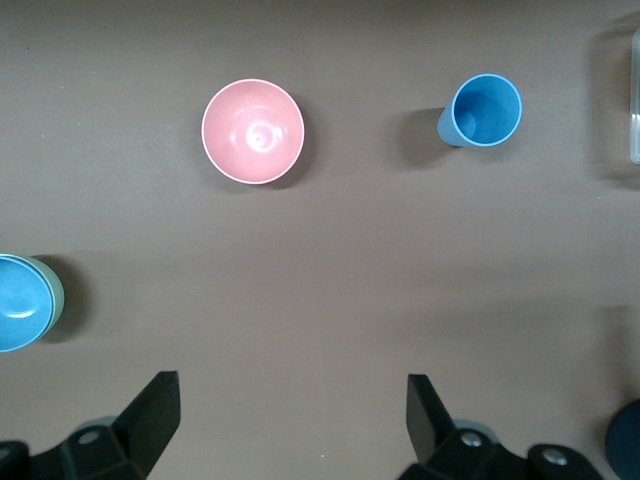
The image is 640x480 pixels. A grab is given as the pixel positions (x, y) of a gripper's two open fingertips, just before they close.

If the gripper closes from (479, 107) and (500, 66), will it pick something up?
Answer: Yes

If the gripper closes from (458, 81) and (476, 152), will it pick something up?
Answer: Yes

